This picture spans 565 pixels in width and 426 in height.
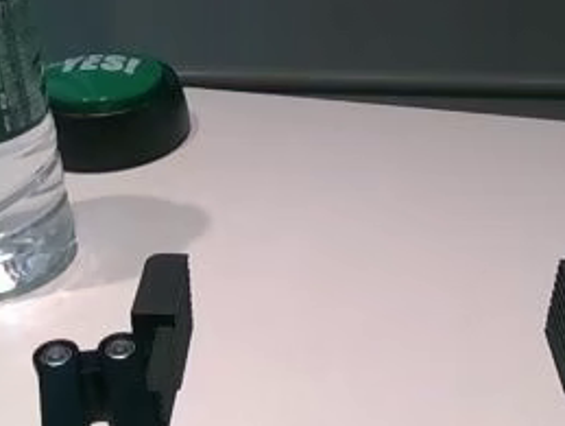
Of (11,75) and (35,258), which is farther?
(35,258)

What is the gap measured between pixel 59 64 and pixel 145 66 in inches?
1.82

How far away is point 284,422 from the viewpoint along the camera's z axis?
11.15 inches

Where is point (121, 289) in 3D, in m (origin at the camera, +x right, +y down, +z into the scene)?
(-0.064, 0.030, 0.345)

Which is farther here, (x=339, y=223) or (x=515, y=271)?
(x=339, y=223)

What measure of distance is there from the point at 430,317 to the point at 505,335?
28mm

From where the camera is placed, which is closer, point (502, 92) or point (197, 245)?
point (197, 245)

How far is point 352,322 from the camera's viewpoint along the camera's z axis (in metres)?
0.33

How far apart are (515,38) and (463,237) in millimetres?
685

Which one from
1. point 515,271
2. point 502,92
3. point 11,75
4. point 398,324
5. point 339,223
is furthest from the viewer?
point 502,92

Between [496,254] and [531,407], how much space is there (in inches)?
3.45

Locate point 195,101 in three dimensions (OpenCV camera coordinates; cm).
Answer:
(-4.9, -6.4, 49.0)

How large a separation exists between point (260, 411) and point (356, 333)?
5.2 centimetres

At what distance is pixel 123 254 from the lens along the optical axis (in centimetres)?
36.5

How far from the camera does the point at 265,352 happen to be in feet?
1.02

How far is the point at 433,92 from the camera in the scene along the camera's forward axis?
0.80 metres

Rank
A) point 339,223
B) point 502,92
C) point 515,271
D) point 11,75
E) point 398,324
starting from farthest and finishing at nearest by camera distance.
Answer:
1. point 502,92
2. point 339,223
3. point 515,271
4. point 398,324
5. point 11,75

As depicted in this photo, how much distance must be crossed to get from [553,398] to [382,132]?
0.20 metres

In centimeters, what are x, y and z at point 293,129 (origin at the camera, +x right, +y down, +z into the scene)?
(0.6, -4.4, 45.7)

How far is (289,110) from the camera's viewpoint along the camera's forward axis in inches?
18.78

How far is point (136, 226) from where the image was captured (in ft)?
1.26

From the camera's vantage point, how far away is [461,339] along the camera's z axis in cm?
31.6

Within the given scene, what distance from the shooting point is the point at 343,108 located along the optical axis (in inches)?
18.85
